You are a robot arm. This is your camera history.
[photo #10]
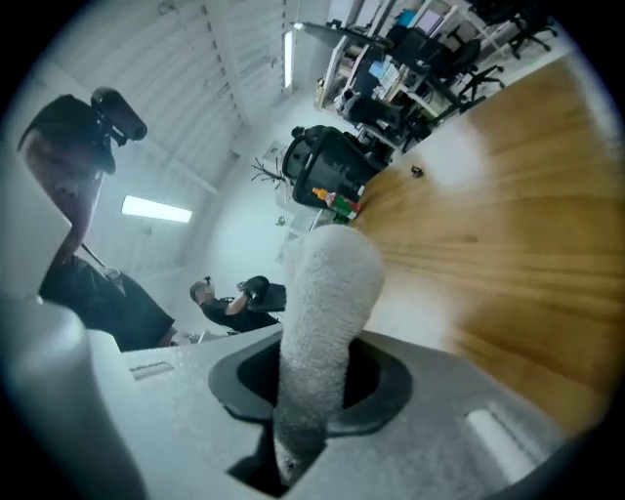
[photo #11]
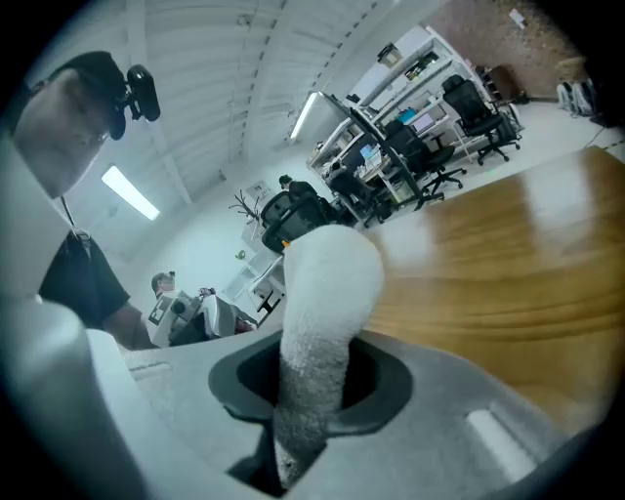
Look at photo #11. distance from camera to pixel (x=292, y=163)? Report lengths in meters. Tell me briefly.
The distance between the lens and pixel (x=292, y=163) is 3.46 meters.
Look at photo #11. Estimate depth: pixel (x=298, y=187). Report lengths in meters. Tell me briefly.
The distance between the lens and pixel (x=298, y=187) is 2.10 meters.
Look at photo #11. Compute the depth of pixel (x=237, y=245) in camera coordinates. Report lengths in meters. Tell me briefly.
The image puts pixel (x=237, y=245) at a depth of 2.65 meters.
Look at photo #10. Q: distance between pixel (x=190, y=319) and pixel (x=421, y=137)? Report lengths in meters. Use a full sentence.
Pixel (x=421, y=137) lies at a distance from pixel (x=190, y=319) of about 5.54 meters.
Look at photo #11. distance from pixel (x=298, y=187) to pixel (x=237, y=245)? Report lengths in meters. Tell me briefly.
Between pixel (x=298, y=187) and pixel (x=237, y=245), the distance is 1.58 meters.
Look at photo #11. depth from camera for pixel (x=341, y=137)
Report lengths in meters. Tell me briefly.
The z-distance from the camera to pixel (x=341, y=137) is 2.95 meters.
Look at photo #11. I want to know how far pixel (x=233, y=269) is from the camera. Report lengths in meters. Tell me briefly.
Pixel (x=233, y=269) lies at roughly 2.55 meters from the camera.
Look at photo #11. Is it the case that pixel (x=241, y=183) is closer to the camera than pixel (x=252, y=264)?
No.
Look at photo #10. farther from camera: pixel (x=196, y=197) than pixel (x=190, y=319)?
No.
